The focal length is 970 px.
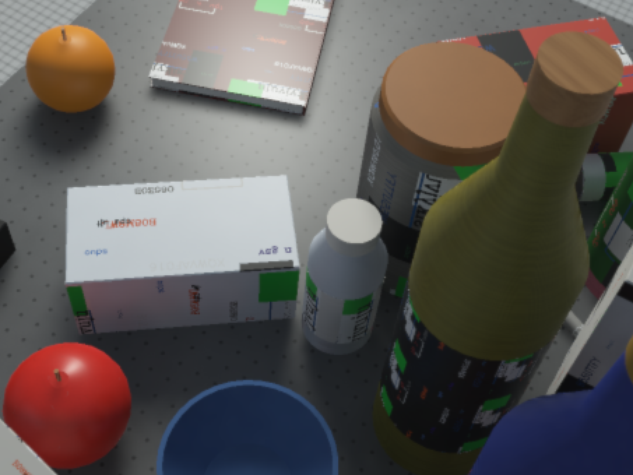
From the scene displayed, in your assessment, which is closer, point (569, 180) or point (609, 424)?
point (609, 424)

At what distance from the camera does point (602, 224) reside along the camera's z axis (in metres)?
0.611

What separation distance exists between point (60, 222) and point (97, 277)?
0.108 meters

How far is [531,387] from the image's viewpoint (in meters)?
0.600

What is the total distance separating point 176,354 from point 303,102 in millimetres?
217

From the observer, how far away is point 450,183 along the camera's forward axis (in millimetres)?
523

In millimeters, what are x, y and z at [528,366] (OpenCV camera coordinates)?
(100, 61, 456)

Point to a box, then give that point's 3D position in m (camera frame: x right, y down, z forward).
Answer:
(180,253), at (-0.079, 0.009, 0.567)

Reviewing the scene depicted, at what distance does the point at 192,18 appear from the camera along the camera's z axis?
0.748 meters

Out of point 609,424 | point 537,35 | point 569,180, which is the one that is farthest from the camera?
point 537,35

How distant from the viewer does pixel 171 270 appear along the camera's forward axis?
560 mm

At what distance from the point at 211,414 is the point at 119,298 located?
8.8 centimetres

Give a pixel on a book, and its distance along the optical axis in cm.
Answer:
[249, 24], 74.9 cm

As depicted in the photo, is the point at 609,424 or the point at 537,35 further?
the point at 537,35

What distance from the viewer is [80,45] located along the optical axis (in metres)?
0.663

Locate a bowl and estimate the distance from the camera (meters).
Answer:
(248, 467), 0.554 meters

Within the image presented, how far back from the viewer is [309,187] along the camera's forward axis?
67.7 centimetres

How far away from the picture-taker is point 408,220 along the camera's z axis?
21.96 inches

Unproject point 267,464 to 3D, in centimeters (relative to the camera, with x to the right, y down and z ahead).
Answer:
(-2.8, 13.1, 55.6)

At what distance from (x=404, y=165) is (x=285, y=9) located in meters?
0.284
